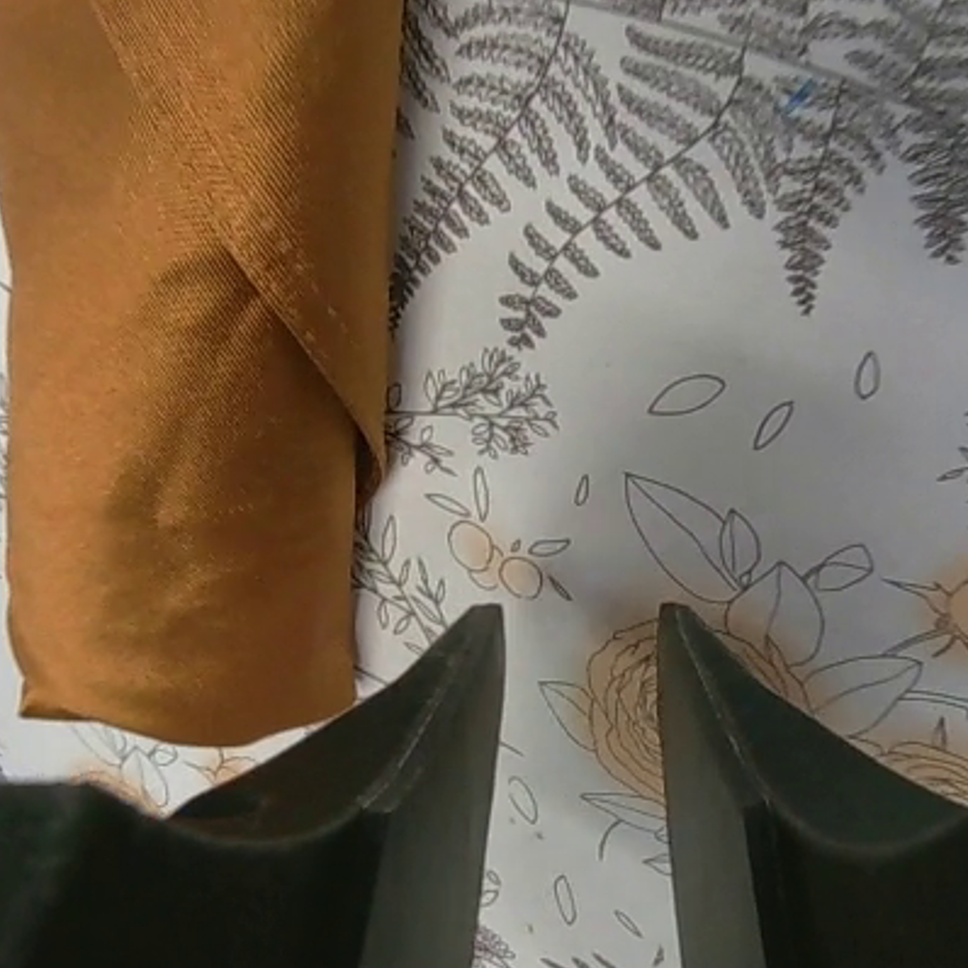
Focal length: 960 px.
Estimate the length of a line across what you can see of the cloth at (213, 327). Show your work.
True size ≈ 5.4 cm
Edge pixels: (10, 327), (385, 327)
Size in pixels = 385 - 10 = 375 px
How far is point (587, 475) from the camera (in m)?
0.153
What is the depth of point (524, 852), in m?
0.192
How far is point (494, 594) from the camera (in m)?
0.170
